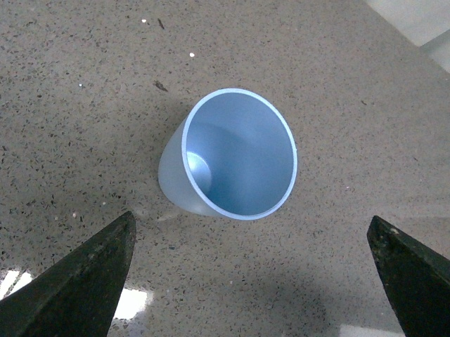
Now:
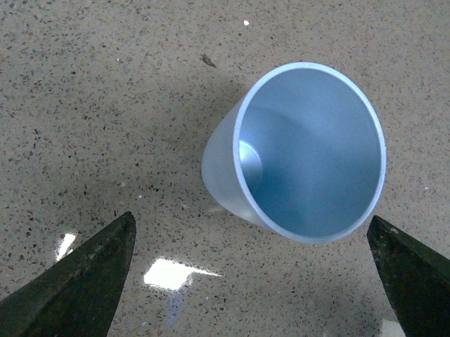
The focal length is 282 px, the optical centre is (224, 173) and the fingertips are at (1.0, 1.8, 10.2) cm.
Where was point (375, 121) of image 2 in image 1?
[286, 131]
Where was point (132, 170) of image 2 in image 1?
[96, 180]
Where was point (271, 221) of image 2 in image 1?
[218, 208]
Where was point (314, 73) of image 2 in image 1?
[241, 96]
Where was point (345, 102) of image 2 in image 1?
[266, 117]
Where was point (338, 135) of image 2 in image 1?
[264, 141]
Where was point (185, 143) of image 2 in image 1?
[143, 156]
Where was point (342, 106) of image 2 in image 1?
[265, 120]
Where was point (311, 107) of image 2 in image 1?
[242, 121]
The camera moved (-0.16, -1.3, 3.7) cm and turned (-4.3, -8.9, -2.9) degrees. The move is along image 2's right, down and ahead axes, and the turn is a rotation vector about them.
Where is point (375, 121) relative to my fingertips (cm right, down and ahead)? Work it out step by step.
Match in image 1: (286, 131)
Lens distortion: small
With the camera's turn undone = (286, 131) rotated by (4.3, 8.9, 2.9) degrees = (338, 111)
Shift in x = 338 − 375 = -37 px
Pixels from centre = 338 − 224 = 114 px
Depth = (focal length × move right − pixels from centre × move ahead) ÷ shift = (282 × (-0.16) − 114 × 3.7) ÷ (-37) = (-45.12 − 421.8) ÷ (-37) = -466.92 ÷ (-37) = 12.6 cm
Right of the camera = (x − centre x) × depth ÷ focal length = (375 − 224) × 12.6 ÷ 282 = 6.7 cm
Down from the camera = (y − centre y) × depth ÷ focal length = (121 − 173) × 12.6 ÷ 282 = -2.3 cm
From the fingertips = (right, down, depth) − fingertips = (6.7, -2.3, 12.6) − (1.0, 1.8, 10.2) = (5.7, -4.1, 2.4) cm
Would the fingertips close on that exact spot? no
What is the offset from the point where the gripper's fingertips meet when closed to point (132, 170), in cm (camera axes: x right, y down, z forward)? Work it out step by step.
Match in image 1: (96, 180)
Lens distortion: small
With the camera's turn undone = (96, 180) rotated by (4.3, 8.9, 2.9) degrees = (146, 154)
Shift in y = 154 − 170 = -16 px
Pixels from centre = 154 − 173 = -19 px
Depth = (focal length × move down − pixels from centre × move ahead) ÷ shift = (282 × (-1.3) − (-19) × 3.7) ÷ (-16) = (-366.6 − (-70.3)) ÷ (-16) = -296.3 ÷ (-16) = 18.5 cm
Right of the camera = (x − centre x) × depth ÷ focal length = (132 − 224) × 18.5 ÷ 282 = -6.0 cm
Down from the camera = (y − centre y) × depth ÷ focal length = (170 − 173) × 18.5 ÷ 282 = -0.2 cm
From the fingertips = (right, down, depth) − fingertips = (-6.0, -0.2, 18.5) − (1.0, 1.8, 10.2) = (-7.0, -2.0, 8.3) cm
Would the fingertips close on that exact spot? no
